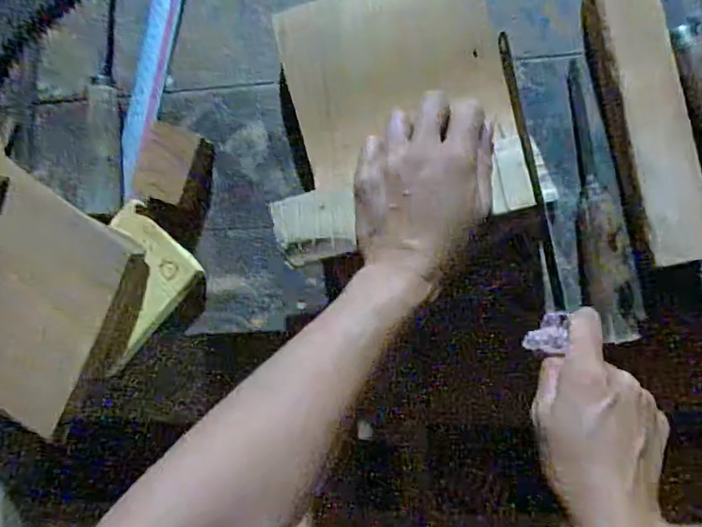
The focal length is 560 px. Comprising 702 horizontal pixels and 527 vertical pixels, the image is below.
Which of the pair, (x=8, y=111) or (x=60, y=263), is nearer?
(x=60, y=263)

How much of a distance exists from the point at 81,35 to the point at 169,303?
26.1 cm

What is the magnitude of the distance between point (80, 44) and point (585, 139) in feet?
1.469

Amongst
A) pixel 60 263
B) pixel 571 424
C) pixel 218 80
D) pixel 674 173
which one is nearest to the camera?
pixel 571 424

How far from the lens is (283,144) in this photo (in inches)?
19.18

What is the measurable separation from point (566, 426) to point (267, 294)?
0.852 feet

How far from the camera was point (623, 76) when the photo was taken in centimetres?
41.3

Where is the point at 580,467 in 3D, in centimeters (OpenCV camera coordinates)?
(13.4, 11.9, 32.9)

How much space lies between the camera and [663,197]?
0.406 metres

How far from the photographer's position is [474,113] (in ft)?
1.203

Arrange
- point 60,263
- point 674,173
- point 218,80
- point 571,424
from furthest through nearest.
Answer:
point 218,80
point 60,263
point 674,173
point 571,424

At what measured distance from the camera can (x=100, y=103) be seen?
1.597 ft

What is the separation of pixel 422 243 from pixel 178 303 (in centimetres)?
23.4

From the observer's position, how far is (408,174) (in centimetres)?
36.5

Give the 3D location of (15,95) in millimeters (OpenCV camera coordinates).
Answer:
(-303, -152, 496)

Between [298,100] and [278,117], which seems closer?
[298,100]

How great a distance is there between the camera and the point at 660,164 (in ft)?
1.326

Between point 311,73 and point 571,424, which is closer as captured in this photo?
point 571,424

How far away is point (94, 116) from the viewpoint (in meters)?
0.487

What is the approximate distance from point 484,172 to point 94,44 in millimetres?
373

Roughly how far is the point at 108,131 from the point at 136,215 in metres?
0.082

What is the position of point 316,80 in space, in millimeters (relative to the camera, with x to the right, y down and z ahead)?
(-27, -143, 436)

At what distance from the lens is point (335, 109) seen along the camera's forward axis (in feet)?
1.435
